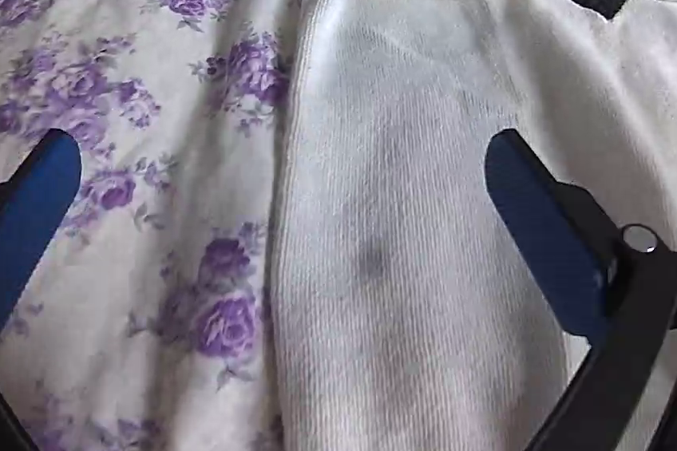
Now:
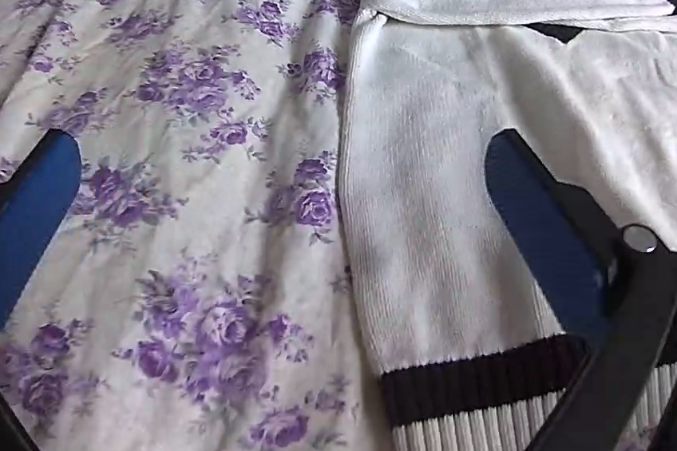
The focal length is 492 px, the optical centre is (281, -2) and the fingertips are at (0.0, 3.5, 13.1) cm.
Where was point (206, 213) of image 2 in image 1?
[69, 327]
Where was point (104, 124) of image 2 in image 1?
out of view
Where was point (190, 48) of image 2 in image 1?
[68, 43]
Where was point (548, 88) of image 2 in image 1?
[594, 96]
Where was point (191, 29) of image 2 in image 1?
[74, 12]
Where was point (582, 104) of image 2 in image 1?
[642, 125]
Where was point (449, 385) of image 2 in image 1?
out of view
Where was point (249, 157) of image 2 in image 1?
[138, 225]
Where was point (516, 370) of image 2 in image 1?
out of view
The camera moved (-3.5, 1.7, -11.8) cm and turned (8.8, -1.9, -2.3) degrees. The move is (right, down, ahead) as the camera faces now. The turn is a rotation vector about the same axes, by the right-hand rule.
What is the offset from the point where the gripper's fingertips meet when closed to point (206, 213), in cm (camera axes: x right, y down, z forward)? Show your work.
Same point in image 1: (69, 327)
Lens distortion: too large to triangulate
Depth: about 23.0 cm
Right of the camera: about -3.8 cm
Down from the camera: about 10.9 cm
Offset = (right, down, depth) - fingertips = (-3.8, 10.9, 23.0) - (0.0, 3.5, 13.1) = (-3.8, 7.4, 9.9) cm
Between the fingers? no
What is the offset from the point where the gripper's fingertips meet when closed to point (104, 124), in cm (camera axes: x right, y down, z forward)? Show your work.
Same point in image 1: out of view, so can't triangulate
Depth: about 27.9 cm
Right of the camera: about -10.7 cm
Down from the camera: about 7.6 cm
Offset = (right, down, depth) - fingertips = (-10.7, 7.6, 27.9) - (0.0, 3.5, 13.1) = (-10.7, 4.1, 14.8) cm
Between the fingers? no
